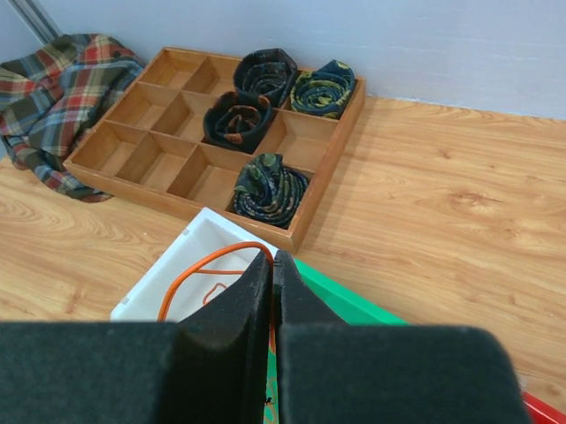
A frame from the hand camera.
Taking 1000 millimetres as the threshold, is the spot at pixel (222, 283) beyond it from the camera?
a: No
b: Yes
a

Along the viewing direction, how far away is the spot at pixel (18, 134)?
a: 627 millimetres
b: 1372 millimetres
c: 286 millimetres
a

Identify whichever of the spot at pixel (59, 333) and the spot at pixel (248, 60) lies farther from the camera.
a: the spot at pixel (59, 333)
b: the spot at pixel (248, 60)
b

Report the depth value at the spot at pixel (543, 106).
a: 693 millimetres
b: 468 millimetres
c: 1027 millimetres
b

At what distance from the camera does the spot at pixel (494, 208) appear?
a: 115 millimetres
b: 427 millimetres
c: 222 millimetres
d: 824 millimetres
b

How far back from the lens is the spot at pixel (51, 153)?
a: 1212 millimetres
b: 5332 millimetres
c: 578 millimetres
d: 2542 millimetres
c

